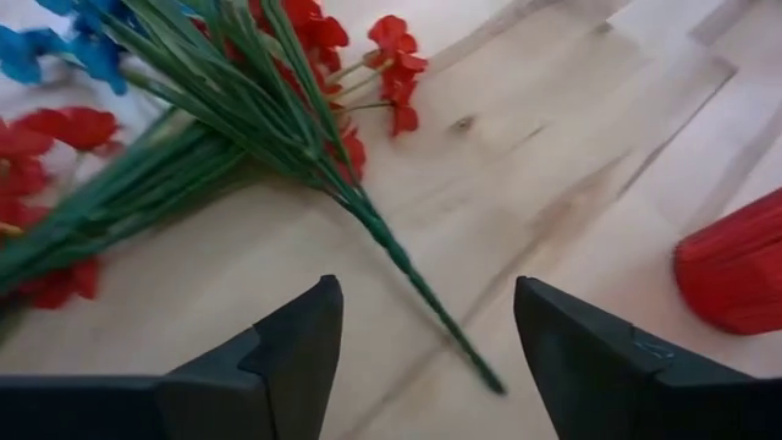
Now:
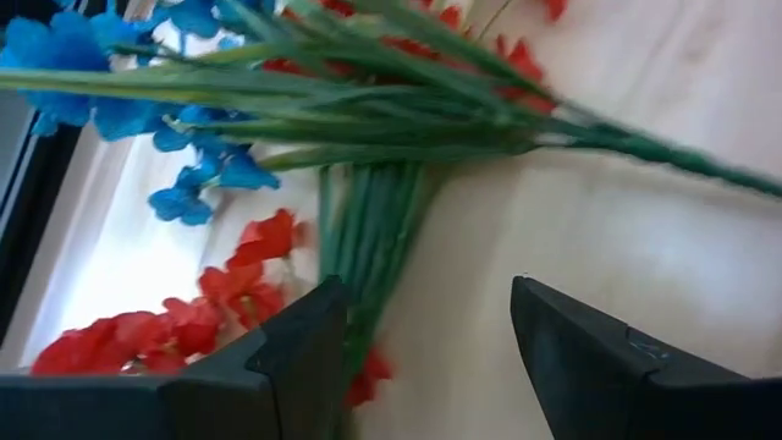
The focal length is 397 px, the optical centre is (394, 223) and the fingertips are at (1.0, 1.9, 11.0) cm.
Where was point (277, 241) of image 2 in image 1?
[85, 134]
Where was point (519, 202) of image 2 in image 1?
[293, 226]
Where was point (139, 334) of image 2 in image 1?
out of view
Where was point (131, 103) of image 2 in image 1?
out of view
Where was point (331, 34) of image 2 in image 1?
[243, 28]
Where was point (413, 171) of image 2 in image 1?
[234, 153]
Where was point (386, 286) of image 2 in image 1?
[153, 212]
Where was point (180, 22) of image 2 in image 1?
out of view
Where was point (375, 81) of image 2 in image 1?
[247, 74]
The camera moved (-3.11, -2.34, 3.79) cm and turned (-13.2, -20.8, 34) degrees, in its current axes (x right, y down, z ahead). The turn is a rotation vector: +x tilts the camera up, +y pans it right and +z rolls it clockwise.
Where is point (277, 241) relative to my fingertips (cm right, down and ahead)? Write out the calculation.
In image 1: (85, 134)
Lens distortion: small
Without the rotation = (85, 134) rotated by (13.2, 20.8, -34) degrees = (240, 189)
Disparity in y = 189 - 241 = -52 px
Pixels from centre = 189 - 223 = -34 px
Depth = (focal length * move down - pixels from centre * move ahead) / disparity = (397 * (-2.34) - (-34) * 3.79) / (-52) = (-928.98 - (-128.86)) / (-52) = -800.12 / (-52) = 15.4 cm
Right of the camera = (x - centre x) * depth / focal length = (277 - 394) * 15.4 / 397 = -4.5 cm
Down from the camera = (y - centre y) * depth / focal length = (241 - 223) * 15.4 / 397 = 0.7 cm
Offset = (right, down, depth) - fingertips = (-4.5, 0.7, 15.4) - (1.0, 1.9, 11.0) = (-5.5, -1.2, 4.4) cm
Between the fingers? no
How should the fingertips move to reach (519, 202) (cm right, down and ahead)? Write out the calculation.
In image 1: (293, 226)
Lens distortion: small
Without the rotation = (293, 226) rotated by (13.2, 20.8, -34) degrees = (423, 153)
Disparity in x = 423 - 519 = -96 px
Pixels from centre = 423 - 394 = 29 px
Depth = (focal length * move right - pixels from centre * move ahead) / disparity = (397 * (-3.11) - 29 * 3.79) / (-96) = (-1234.67 - 109.91) / (-96) = -1344.58 / (-96) = 14.0 cm
Right of the camera = (x - centre x) * depth / focal length = (519 - 394) * 14.0 / 397 = 4.4 cm
Down from the camera = (y - centre y) * depth / focal length = (202 - 223) * 14.0 / 397 = -0.7 cm
Offset = (right, down, depth) - fingertips = (4.4, -0.7, 14.0) - (1.0, 1.9, 11.0) = (3.4, -2.6, 3.0) cm
Between the fingers? no
